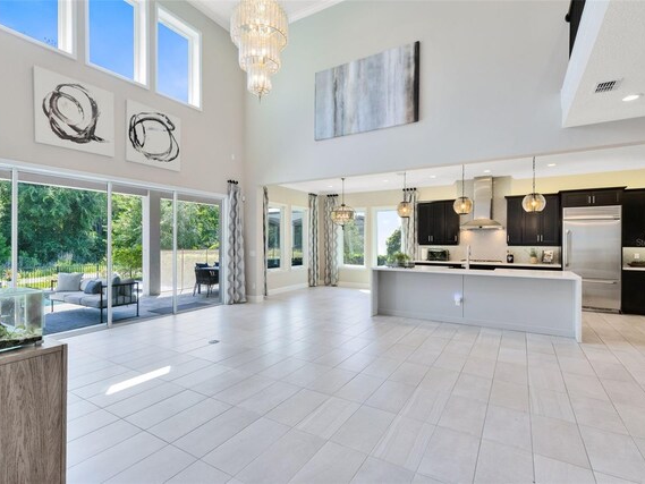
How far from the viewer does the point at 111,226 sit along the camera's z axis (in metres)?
5.53

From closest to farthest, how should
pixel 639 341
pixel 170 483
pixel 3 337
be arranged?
pixel 3 337
pixel 170 483
pixel 639 341

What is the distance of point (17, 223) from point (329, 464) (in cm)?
509

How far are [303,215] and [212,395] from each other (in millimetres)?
7930

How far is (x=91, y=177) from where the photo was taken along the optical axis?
5142 millimetres

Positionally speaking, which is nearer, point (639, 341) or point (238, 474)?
point (238, 474)

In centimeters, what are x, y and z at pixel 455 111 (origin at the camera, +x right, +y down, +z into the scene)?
(220, -217, 548)

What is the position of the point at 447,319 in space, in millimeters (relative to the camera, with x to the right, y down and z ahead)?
(2238, 1386, 5911)

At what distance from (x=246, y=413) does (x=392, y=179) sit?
278 inches

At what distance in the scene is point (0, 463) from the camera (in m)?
1.52

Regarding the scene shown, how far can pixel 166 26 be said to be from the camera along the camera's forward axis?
21.1 ft

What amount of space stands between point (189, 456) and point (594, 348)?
5.22m

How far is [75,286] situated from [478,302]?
684cm

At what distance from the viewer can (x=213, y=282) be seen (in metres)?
7.60

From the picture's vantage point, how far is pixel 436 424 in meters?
2.66

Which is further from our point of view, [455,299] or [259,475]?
[455,299]

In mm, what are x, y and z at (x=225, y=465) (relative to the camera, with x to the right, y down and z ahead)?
(-647, 1478, 2134)

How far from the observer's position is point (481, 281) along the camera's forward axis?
18.6 ft

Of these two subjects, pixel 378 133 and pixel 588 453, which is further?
pixel 378 133

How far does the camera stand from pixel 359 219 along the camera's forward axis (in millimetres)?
10717

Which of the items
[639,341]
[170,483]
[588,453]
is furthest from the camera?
[639,341]

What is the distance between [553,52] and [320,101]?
3988 mm

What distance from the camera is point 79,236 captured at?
17.0 feet
